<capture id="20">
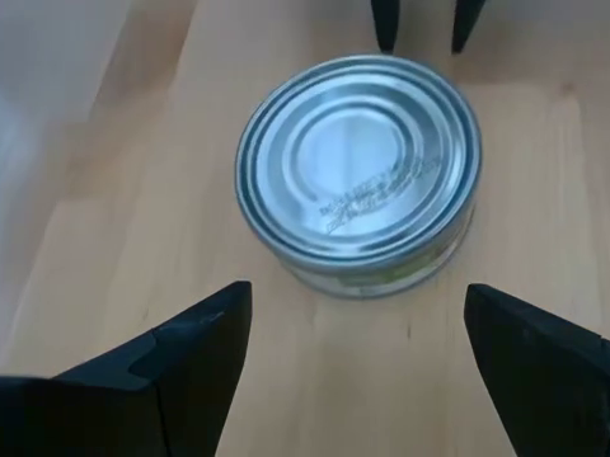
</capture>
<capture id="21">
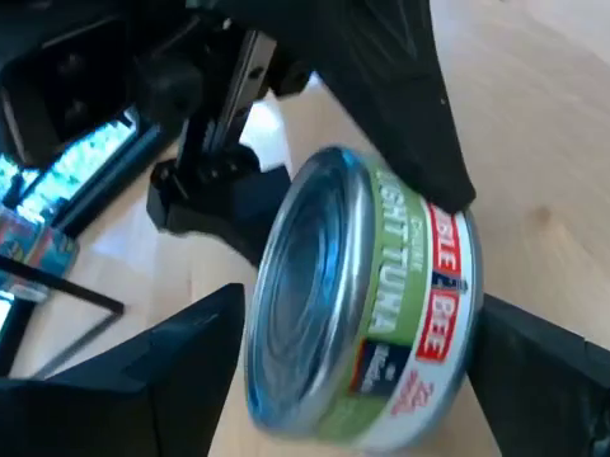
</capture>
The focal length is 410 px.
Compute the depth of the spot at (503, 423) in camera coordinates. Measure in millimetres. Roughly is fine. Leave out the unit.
84
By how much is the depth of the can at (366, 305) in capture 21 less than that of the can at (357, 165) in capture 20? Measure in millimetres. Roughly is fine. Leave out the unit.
45
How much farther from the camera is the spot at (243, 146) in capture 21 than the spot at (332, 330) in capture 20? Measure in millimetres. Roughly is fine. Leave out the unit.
40
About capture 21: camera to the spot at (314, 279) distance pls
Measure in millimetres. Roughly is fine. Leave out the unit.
104
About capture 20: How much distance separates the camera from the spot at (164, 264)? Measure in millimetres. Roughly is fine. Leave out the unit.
176
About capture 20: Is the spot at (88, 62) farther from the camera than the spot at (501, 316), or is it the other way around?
spot at (88, 62)
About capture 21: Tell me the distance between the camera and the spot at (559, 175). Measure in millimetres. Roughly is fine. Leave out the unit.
141
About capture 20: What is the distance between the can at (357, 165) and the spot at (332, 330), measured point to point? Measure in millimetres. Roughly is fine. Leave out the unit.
60
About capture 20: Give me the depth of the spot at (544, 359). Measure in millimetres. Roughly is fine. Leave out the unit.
70
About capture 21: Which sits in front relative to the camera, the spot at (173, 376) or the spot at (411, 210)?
spot at (173, 376)
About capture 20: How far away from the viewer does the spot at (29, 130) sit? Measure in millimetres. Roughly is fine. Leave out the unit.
232
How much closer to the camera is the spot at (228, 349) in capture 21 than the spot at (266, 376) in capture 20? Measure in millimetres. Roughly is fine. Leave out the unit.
57
